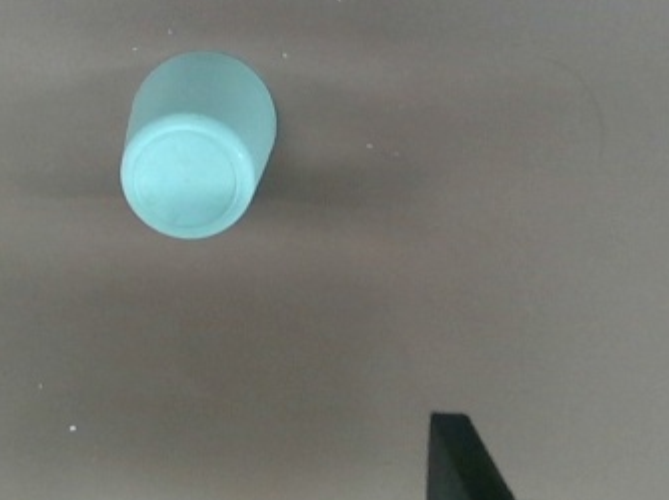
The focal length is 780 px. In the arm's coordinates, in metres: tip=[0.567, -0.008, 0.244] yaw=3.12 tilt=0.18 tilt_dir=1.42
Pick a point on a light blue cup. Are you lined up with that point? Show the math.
Light blue cup: at (203, 117)
Spot straight below the gripper: (238, 175)
Error right in the image ≈ -0.014 m
Error up in the image ≈ 0.024 m
Image right, in the arm's axes = (cos(yaw), sin(yaw)) = (cos(3.12), sin(3.12)) = (-1.000, 0.022)
Image up, in the arm's axes = (-sin(yaw), cos(yaw)) = (-0.022, -1.000)
Move = error right × image right + error up × image up = -0.014 × (-1.000, 0.022) + 0.024 × (-0.022, -1.000) = (0.013, -0.024) m
Target = tip + move = (0.567, -0.008) + (0.013, -0.024) = (0.580, -0.032) m
Distance to move = √(0.013² + (-0.024)²) = 0.027 m
Lined up (within 0.02 m)? 0.027 ≥ 0.02, so no
